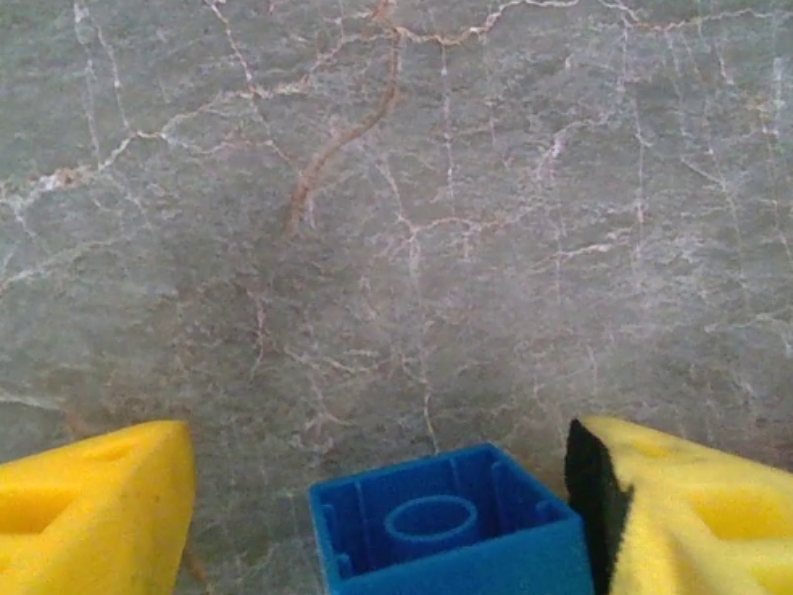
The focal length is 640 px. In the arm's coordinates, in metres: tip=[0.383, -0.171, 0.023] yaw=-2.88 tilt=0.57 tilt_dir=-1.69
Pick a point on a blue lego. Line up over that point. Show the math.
Blue lego: at (460, 526)
Spot straight below the gripper: (362, 435)
Error right in the image ~ 0.008 m
Error up in the image ~ -0.006 m
Image right, in the arm's axes = (cos(yaw), sin(yaw)) = (cos(-2.88), sin(-2.88)) = (-0.966, -0.259)
Image up, in the arm's axes = (-sin(yaw), cos(yaw)) = (0.259, -0.966)
Move = error right * image right + error up * image up = 0.008 * (-0.966, -0.259) + (-0.006) * (0.259, -0.966) = (-0.009, 0.004) m
Target = tip + move = (0.383, -0.171) + (-0.009, 0.004) = (0.374, -0.167) m
Distance to move = sqrt((-0.009)**2 + 0.004**2) = 0.010 m
Lined up to begin with (within 0.02 m)? 0.010 < 0.02, so yes
